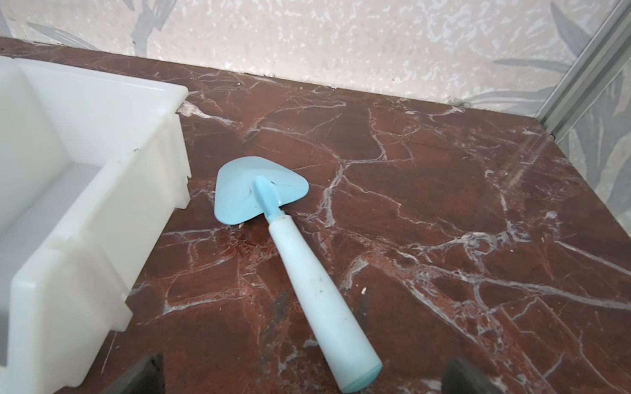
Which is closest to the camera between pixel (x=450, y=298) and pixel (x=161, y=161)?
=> Pixel (x=161, y=161).
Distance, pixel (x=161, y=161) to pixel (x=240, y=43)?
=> 29.8 cm.
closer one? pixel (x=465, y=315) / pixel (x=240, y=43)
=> Pixel (x=465, y=315).
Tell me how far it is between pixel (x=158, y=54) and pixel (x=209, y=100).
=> 16.9 cm.
